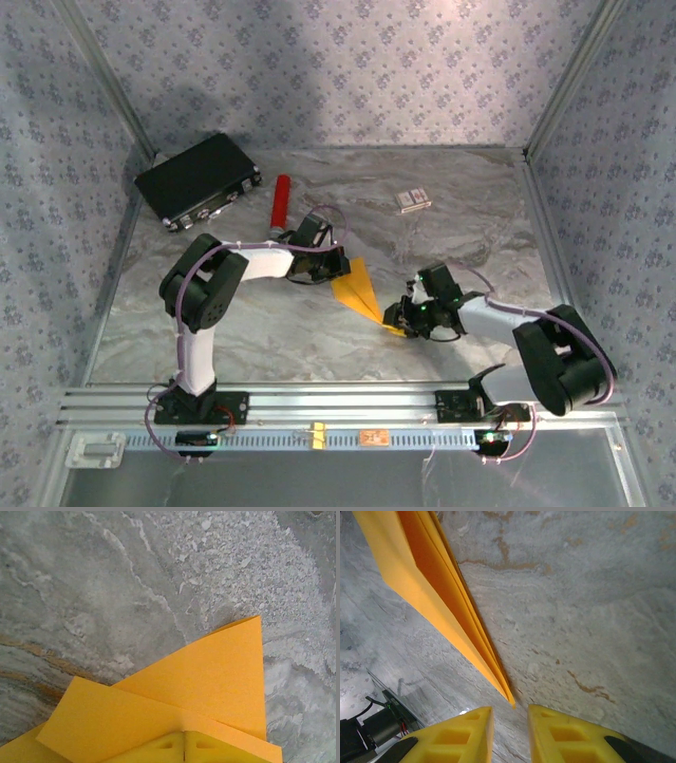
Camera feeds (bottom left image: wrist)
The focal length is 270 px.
For pointing at the paper plane at pixel [209, 679], the required shift in the wrist image is up.
The arm's lateral step to align the jaws with the paper plane at pixel [209, 679] is 0.009 meters right.
The paper plane at pixel [209, 679] lies ahead of the gripper tips, along the gripper axis, by 0.011 meters.
